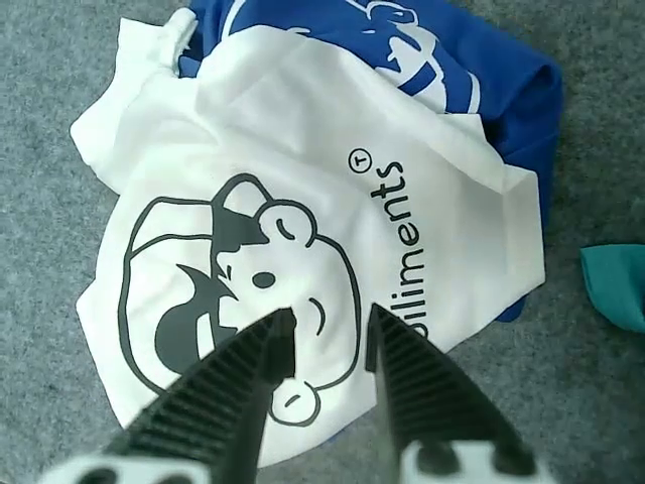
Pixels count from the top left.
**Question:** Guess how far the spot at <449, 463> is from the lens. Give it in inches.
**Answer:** 2.9 inches

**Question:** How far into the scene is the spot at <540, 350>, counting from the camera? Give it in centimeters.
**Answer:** 25.8 centimeters

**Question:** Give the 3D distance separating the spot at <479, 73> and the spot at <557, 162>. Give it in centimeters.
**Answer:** 6.9 centimeters

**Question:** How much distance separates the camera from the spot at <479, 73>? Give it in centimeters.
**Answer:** 23.4 centimeters

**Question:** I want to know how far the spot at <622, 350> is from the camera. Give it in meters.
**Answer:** 0.252 meters

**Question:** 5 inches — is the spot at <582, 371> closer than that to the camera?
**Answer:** No

